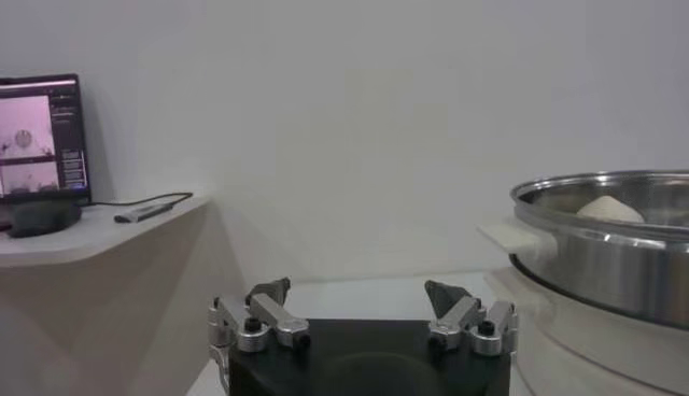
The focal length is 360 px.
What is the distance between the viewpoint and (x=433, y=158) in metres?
0.693

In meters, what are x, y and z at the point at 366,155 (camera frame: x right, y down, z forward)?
(0.040, -0.086, 0.698)

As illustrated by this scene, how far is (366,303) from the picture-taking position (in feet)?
2.082

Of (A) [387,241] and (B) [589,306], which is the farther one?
(A) [387,241]

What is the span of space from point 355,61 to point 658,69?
55.4 centimetres

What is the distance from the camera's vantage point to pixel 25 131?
69.3 centimetres

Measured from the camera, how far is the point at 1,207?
677mm

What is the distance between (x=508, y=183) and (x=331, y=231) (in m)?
0.365

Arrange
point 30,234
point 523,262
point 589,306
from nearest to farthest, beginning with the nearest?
point 589,306 → point 523,262 → point 30,234

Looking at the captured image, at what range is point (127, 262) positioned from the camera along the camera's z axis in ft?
2.500

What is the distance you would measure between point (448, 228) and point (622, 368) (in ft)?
1.425

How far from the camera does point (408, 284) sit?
2.263 ft

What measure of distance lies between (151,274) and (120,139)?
0.961 ft

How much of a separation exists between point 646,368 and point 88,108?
92.7 centimetres

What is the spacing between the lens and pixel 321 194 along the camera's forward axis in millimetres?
716

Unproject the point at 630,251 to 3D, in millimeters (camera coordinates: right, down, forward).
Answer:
(215, 39, 265)

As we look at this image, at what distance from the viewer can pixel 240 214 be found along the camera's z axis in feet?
2.403

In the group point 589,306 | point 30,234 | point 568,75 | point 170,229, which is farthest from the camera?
point 170,229

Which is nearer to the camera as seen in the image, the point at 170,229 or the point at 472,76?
the point at 472,76

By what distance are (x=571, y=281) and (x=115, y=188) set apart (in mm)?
808

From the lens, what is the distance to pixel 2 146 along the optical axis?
695 mm

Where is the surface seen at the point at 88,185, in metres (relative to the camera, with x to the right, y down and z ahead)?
(-0.516, -0.028, 0.703)

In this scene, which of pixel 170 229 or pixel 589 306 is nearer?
pixel 589 306
